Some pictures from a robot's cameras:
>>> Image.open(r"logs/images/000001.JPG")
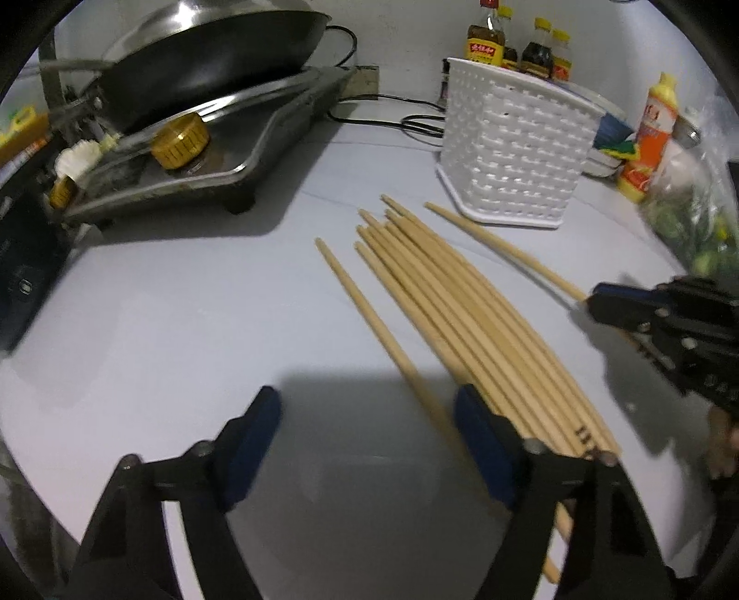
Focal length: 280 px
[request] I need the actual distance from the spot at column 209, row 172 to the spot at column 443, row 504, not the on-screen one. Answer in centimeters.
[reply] Approximately 20.5 centimeters
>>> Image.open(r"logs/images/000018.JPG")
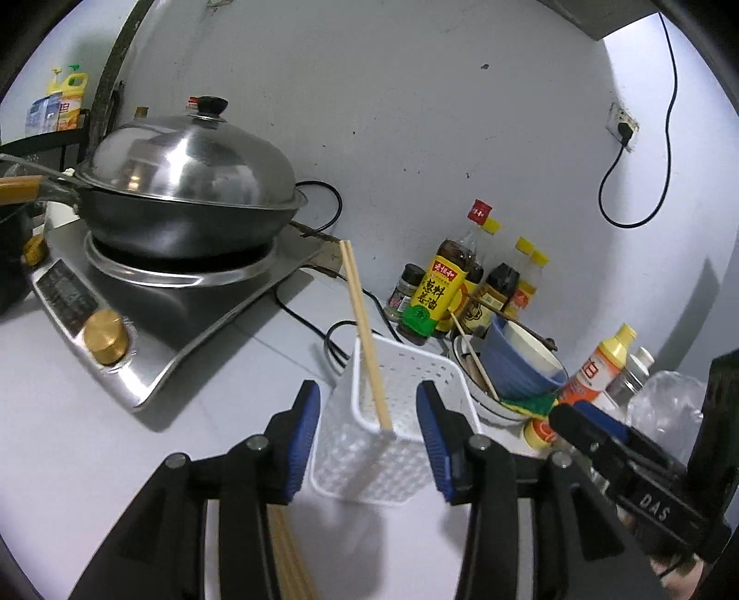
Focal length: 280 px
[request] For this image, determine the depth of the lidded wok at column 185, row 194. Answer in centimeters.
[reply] Approximately 19.3 centimeters
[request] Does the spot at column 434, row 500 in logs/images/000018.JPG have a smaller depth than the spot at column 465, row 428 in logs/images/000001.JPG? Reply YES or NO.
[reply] NO
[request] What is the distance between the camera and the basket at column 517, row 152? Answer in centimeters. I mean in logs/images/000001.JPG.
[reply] Approximately 14.2 centimeters
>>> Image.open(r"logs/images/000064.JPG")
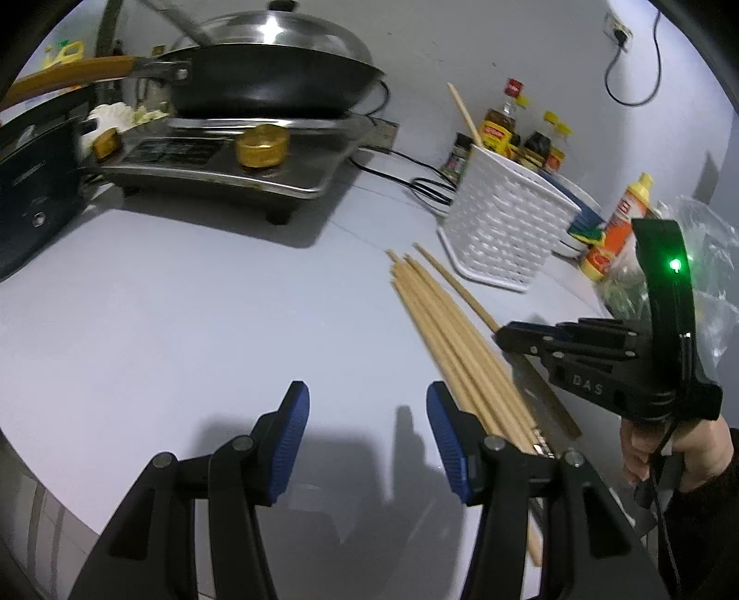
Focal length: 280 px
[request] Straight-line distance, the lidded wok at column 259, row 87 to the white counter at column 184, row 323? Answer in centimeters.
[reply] Approximately 22.7 centimeters
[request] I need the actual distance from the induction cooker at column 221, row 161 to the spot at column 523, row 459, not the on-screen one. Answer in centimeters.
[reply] Approximately 25.8 centimeters
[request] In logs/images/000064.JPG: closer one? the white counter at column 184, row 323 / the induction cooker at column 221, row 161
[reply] The white counter
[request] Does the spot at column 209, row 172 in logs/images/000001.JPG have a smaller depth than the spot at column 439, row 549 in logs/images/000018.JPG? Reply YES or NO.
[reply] YES
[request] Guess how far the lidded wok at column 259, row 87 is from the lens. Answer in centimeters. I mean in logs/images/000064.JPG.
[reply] Approximately 19.2 centimeters
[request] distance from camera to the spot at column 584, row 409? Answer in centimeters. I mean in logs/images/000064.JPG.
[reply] Approximately 18.7 centimeters
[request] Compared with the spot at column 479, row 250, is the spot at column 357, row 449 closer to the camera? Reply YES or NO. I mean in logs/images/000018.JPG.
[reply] YES
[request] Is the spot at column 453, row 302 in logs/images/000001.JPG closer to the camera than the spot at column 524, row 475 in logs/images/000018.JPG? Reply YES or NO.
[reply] NO
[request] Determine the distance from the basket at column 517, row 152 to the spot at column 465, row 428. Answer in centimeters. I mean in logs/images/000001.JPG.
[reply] Approximately 16.7 centimeters
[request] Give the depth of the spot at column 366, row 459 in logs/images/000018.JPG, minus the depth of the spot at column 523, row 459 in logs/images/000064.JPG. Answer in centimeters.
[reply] 11.4 centimeters
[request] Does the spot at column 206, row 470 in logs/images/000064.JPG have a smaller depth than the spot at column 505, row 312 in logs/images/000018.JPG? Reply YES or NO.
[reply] YES
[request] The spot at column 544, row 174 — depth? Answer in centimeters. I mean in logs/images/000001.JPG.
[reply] Approximately 15.4 centimeters
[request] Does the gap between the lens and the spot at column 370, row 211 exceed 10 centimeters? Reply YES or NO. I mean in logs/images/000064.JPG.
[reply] YES
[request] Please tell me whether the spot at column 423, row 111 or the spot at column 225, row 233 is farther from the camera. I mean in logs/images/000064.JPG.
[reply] The spot at column 423, row 111
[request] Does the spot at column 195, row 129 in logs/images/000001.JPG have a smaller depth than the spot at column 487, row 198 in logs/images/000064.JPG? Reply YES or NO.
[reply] YES
